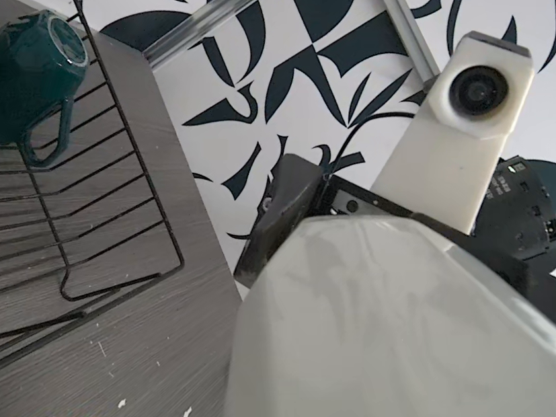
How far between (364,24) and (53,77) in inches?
23.72

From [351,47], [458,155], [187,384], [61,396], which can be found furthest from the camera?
[351,47]

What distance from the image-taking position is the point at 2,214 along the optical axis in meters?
0.42

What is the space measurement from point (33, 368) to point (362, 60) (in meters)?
0.69

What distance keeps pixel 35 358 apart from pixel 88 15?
0.56 metres

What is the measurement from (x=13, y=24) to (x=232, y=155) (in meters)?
0.55

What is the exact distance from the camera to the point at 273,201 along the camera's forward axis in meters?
0.20

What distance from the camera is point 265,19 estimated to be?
877 millimetres

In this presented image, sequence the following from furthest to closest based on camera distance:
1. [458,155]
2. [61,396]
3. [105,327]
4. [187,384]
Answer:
[187,384], [105,327], [61,396], [458,155]

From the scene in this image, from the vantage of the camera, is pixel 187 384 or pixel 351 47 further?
pixel 351 47

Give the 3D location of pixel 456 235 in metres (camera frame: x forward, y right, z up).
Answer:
(0.210, 0.078, -0.011)

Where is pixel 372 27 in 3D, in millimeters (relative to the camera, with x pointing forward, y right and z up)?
(821, 162, 300)

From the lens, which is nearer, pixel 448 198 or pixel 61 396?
pixel 448 198

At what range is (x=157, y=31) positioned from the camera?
881 millimetres

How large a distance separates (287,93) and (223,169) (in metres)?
0.19

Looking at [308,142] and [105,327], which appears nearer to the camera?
[105,327]

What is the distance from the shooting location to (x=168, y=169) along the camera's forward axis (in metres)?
0.78

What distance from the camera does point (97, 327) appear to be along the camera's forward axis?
480 millimetres

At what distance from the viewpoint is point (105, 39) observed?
0.75 metres

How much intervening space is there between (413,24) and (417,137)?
0.63 meters

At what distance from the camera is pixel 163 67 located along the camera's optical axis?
94.3 centimetres

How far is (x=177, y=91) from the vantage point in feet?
3.07

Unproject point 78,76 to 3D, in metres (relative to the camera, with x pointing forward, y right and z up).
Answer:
(0.396, -0.184, 0.114)
